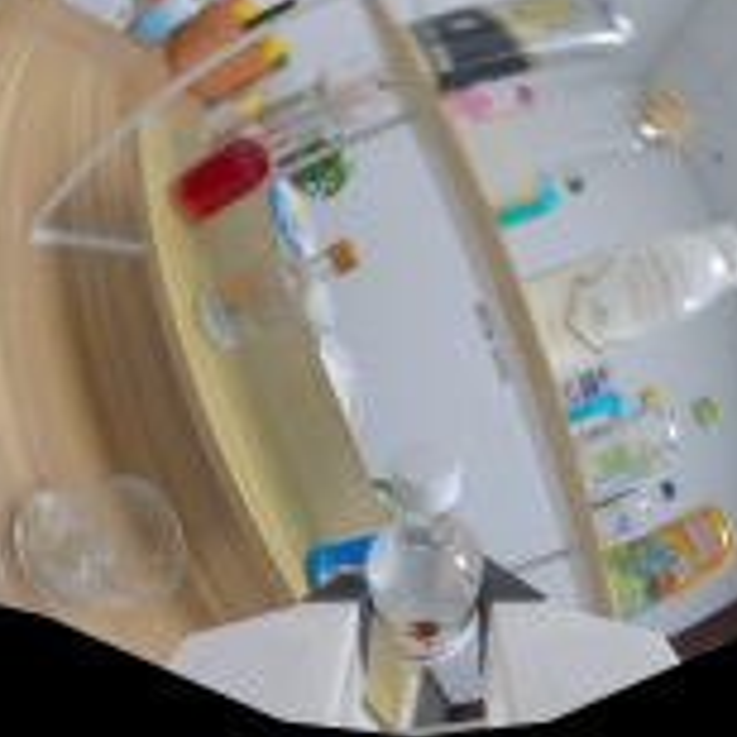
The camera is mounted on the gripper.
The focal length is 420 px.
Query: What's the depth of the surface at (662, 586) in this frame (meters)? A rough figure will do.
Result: roughly 0.18 m
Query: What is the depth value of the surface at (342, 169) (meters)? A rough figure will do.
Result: roughly 1.34 m
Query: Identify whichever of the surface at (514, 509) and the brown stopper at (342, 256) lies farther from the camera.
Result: the surface at (514, 509)
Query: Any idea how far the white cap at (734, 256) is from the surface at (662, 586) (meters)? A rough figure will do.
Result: roughly 0.20 m
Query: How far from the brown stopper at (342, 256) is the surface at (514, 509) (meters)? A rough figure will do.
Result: roughly 2.10 m
